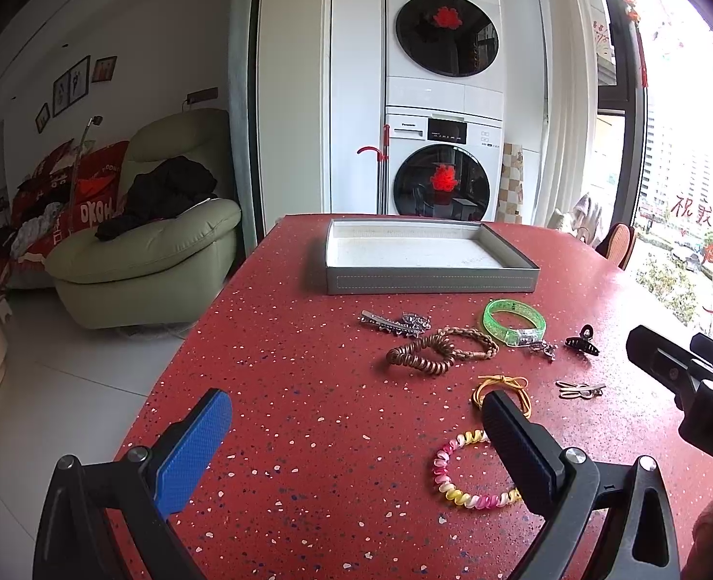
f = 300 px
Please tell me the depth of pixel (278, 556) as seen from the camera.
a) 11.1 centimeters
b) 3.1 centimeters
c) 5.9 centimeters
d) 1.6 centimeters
a
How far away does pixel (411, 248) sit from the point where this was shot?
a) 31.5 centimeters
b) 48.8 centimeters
b
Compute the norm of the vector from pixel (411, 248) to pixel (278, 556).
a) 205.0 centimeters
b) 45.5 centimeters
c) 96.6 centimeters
b
